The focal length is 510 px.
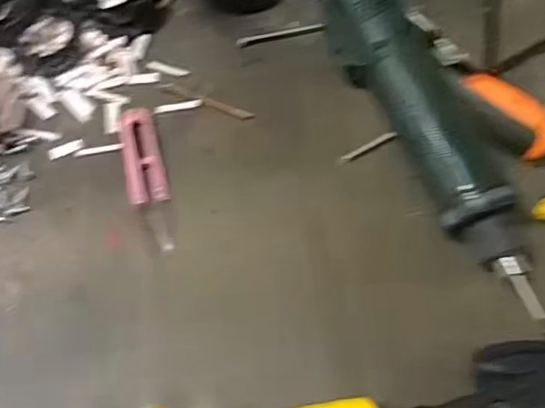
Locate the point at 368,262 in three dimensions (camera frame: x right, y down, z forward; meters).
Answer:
(0.056, 0.038, 0.329)

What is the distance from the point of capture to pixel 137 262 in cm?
30.2

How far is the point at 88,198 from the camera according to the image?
31.3 cm

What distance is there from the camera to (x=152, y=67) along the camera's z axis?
36.8 cm

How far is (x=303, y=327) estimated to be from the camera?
0.305 metres

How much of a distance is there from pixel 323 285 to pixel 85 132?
18.5 cm

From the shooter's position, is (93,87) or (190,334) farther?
(93,87)

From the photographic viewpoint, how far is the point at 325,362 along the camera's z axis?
0.982 ft

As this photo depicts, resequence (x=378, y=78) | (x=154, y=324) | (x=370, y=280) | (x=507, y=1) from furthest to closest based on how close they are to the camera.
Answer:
(x=507, y=1), (x=378, y=78), (x=370, y=280), (x=154, y=324)

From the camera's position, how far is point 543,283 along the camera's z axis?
14.12 inches

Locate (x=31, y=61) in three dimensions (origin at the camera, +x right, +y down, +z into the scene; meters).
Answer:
(-0.171, -0.102, 0.350)

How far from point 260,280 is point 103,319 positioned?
9.8 cm

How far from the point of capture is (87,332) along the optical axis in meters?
0.278

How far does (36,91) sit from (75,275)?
139mm

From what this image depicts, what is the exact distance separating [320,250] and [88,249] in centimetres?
14.5

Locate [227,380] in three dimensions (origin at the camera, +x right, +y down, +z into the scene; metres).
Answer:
(-0.025, 0.101, 0.282)

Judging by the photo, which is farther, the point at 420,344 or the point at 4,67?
the point at 4,67

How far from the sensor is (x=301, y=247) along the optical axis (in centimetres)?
33.0

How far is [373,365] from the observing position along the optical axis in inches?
11.89

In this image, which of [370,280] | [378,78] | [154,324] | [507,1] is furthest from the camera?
[507,1]

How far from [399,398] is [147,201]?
0.615ft

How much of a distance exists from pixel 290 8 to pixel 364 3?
6.4cm
